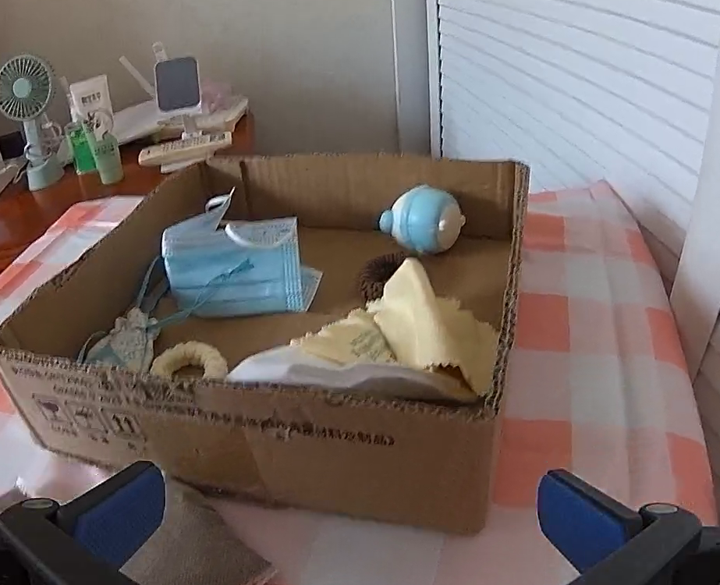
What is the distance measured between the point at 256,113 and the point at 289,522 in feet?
3.024

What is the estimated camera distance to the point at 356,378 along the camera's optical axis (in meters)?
0.226

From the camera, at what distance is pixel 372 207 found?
0.435 meters

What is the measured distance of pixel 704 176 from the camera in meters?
0.320

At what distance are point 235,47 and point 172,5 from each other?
5.63 inches

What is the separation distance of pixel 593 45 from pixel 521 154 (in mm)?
236

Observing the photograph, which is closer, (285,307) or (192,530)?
(192,530)

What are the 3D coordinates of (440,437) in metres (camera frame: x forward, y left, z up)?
(0.200, -0.028, -0.051)

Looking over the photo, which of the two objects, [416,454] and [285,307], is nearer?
[416,454]

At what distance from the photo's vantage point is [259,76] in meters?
1.007

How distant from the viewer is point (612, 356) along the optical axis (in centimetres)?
32.1

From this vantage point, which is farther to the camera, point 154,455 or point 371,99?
point 371,99

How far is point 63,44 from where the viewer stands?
88.6 centimetres

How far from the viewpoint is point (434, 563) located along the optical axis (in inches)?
8.93

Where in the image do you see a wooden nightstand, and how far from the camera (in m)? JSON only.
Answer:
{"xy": [7, 239], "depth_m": 0.677}

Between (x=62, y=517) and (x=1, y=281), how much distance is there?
0.485m

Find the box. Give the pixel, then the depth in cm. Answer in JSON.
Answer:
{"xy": [342, 457], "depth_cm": 22.0}

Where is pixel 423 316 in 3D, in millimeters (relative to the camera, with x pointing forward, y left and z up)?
(271, -30, -11)

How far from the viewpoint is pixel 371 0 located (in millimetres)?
957
